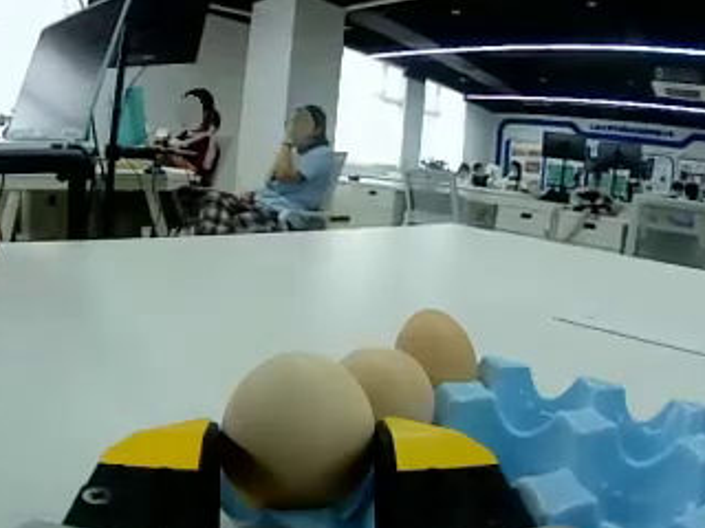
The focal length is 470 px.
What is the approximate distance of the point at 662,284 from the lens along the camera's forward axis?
57.7cm

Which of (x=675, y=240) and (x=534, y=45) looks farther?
(x=534, y=45)

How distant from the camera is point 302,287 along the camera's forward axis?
0.447 m

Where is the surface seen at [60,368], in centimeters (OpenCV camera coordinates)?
(-15.6, 6.2, 21.3)

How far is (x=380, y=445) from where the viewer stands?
0.339ft

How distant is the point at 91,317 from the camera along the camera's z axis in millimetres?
290

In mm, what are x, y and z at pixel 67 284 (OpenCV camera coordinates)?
(-243, 24, 346)

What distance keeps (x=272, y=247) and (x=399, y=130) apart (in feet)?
17.366

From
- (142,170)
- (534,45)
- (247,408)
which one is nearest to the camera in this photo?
(247,408)

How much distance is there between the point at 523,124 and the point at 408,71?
167.0cm

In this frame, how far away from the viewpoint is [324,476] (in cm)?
10.3

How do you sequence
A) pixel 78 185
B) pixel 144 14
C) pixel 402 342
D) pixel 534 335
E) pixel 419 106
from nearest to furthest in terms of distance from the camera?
pixel 402 342, pixel 534 335, pixel 78 185, pixel 144 14, pixel 419 106

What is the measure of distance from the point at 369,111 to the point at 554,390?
5.444 m

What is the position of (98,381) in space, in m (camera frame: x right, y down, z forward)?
(-0.130, 0.065, 0.211)

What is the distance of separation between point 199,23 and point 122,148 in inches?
23.65

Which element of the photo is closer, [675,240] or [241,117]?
[675,240]

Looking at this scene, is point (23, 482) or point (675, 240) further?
point (675, 240)

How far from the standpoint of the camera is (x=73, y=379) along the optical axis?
8.11 inches

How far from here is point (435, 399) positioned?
0.173 metres

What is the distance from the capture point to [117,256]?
46.4 cm

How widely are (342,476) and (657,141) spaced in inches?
254.16

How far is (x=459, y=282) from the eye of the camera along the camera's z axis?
0.520m

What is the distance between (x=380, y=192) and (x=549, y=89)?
369.8 centimetres
